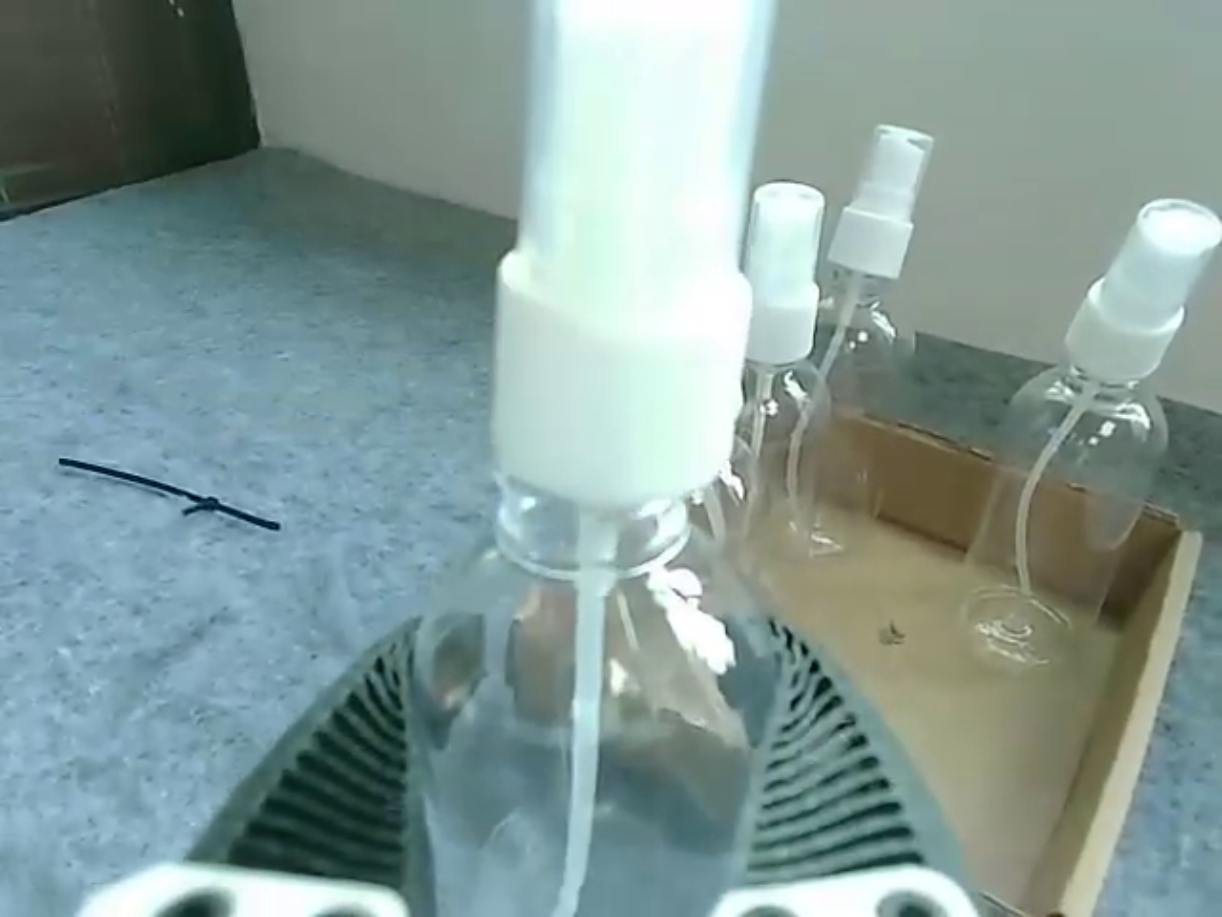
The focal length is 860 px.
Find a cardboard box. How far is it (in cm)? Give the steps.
Position in the image: (1028, 759)
Edges: (781, 610), (1149, 733)
Span in pixels = √((1149 - 781)² + (733 - 610)²) = 388 px
Actual span ≈ 11.3 cm
Distance from the camera = focal length · actual span / span in pixels = 860 · 11.3 / 388 = 25.0 cm
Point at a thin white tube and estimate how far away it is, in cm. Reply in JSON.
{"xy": [1083, 402], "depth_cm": 22.5}
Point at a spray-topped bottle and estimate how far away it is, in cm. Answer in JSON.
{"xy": [863, 348], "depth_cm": 27.1}
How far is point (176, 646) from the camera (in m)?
0.28
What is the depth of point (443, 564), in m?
0.31
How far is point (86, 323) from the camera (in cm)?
45.5
